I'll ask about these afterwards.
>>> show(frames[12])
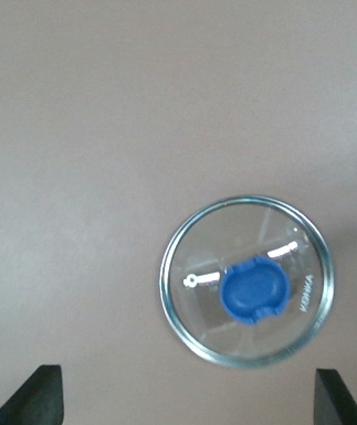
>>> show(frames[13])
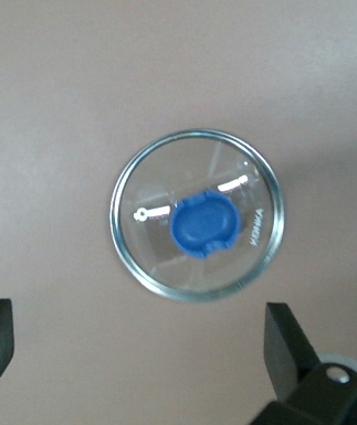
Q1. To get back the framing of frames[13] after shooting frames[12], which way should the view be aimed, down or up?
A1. down

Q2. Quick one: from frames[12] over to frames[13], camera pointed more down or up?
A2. down

